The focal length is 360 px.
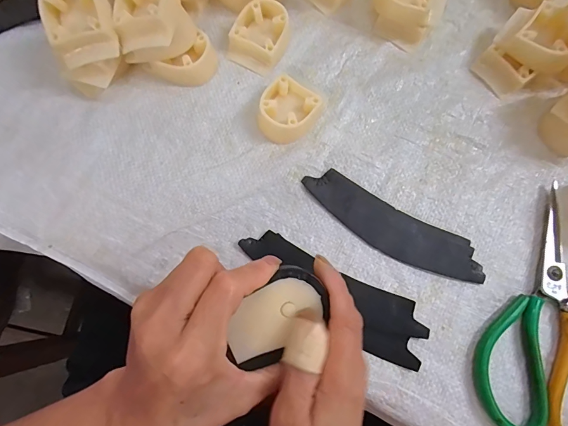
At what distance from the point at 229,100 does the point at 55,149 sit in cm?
15.5

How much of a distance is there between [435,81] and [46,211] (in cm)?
35.6

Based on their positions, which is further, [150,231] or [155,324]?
[150,231]

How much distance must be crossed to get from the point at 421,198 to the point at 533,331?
13.0 cm

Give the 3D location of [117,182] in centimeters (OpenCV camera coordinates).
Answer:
(-14.0, -2.5, 29.9)

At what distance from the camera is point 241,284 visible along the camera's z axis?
17.9cm

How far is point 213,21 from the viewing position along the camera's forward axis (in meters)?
0.344

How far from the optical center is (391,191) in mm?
304

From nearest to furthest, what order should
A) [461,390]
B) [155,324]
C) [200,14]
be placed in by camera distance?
[155,324] < [461,390] < [200,14]

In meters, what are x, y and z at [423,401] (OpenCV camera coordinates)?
(0.104, 0.140, 0.265)

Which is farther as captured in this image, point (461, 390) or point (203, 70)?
point (203, 70)

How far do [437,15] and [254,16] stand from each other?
0.164 meters

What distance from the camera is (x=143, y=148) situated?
30.9 centimetres

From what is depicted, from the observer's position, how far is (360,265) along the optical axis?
0.947ft

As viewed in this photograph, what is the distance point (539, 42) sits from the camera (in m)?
0.306

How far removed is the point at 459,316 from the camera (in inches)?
11.02

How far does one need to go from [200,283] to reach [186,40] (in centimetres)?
22.4

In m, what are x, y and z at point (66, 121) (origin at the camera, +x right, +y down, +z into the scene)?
(-0.191, -0.080, 0.312)

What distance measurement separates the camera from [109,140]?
0.309 metres

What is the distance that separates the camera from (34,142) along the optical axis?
0.305 meters

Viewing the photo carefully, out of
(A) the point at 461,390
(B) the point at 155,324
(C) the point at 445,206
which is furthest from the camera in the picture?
(C) the point at 445,206

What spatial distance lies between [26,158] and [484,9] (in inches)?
17.36

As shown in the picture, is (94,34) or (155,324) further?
(94,34)
